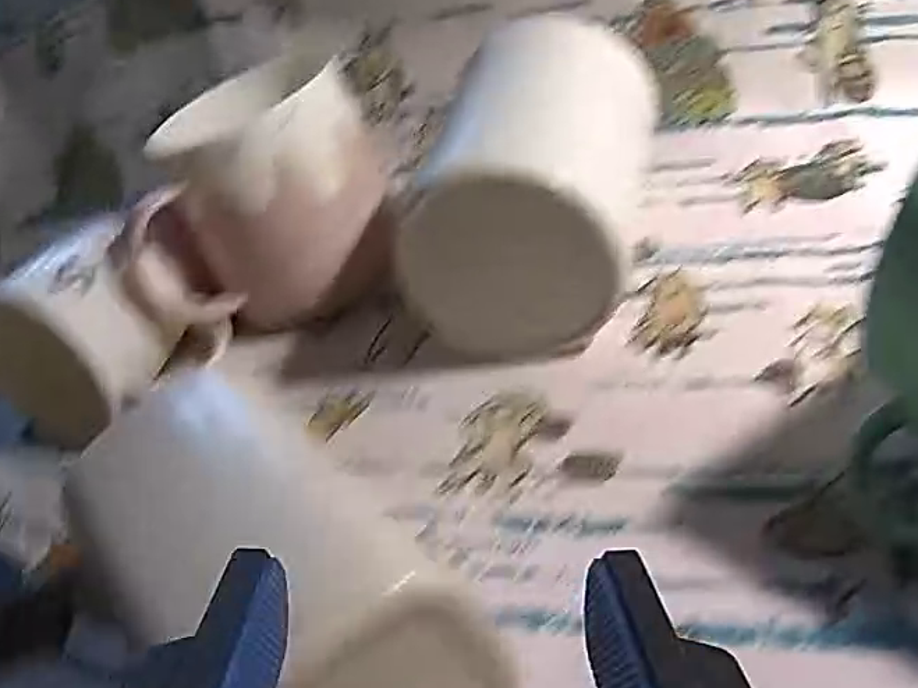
> Suppose the fingers open to 4 cm. Is the beige cup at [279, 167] too wide to slip between them? Write 1 for yes and 0 for no.
1
> hey, quick one: which side does the beige cup need to scoot toward to be centred horizontally in the picture?
right
